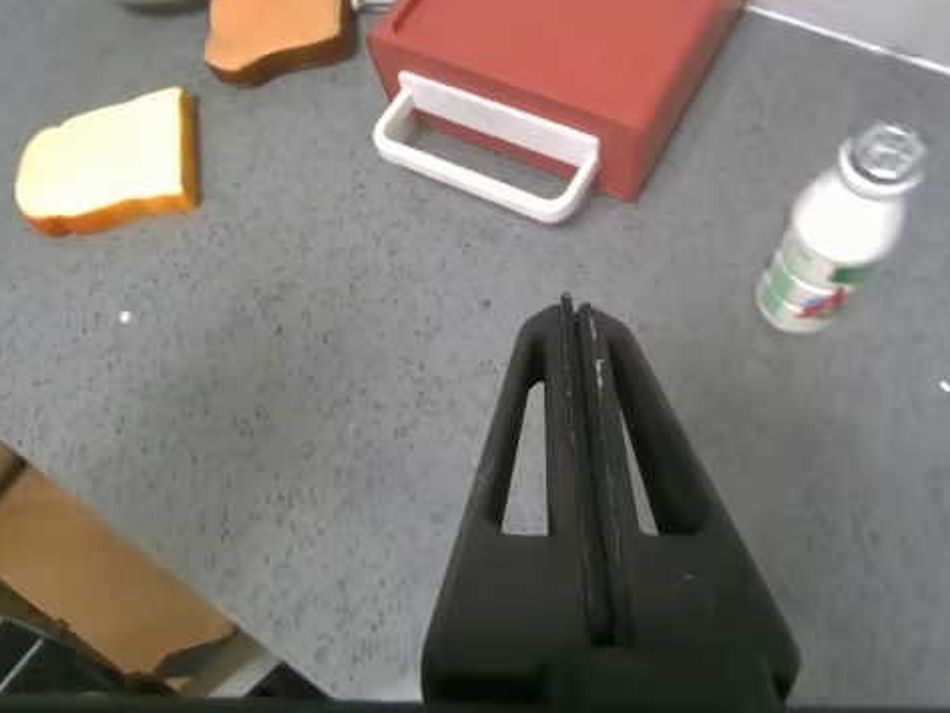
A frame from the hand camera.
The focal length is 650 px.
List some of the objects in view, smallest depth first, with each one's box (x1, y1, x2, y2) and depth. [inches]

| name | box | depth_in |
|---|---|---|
| white bottle | [755, 125, 926, 333] | 11.9 |
| white bread slice | [16, 86, 199, 235] | 19.0 |

